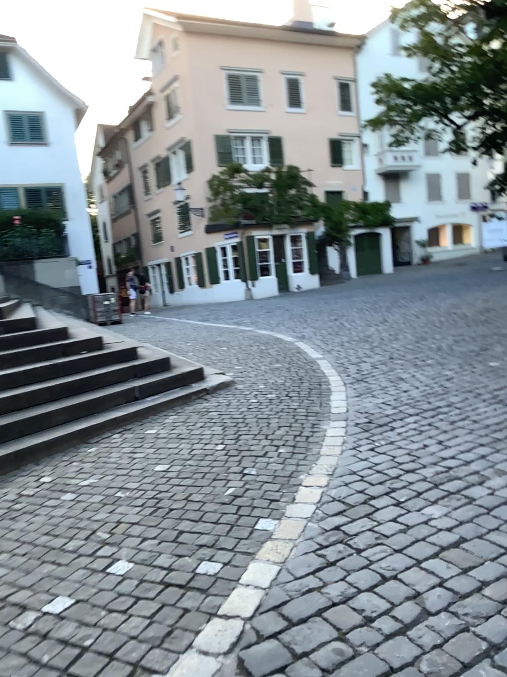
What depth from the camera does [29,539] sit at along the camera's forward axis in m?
2.98

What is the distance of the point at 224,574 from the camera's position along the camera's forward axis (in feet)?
8.19

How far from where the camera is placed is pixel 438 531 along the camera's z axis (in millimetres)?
2609

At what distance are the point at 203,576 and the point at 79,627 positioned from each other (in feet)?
1.80

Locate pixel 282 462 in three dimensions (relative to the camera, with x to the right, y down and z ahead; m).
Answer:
(0.20, 0.89, 3.79)

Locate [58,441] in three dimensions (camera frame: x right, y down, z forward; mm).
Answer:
(-1591, 904, 4590)

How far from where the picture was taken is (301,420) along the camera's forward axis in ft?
15.4

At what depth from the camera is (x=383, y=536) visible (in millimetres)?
2641

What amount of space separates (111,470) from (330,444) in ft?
5.12

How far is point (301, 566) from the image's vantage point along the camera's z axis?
2.50 m

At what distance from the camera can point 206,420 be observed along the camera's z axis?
16.1 ft

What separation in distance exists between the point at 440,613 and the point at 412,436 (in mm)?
2015

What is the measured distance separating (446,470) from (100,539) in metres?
1.98

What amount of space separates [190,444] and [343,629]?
2.43 metres

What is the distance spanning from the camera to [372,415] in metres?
4.62

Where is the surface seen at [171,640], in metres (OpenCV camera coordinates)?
(-0.30, 1.14, 2.07)

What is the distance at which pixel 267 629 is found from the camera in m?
2.09
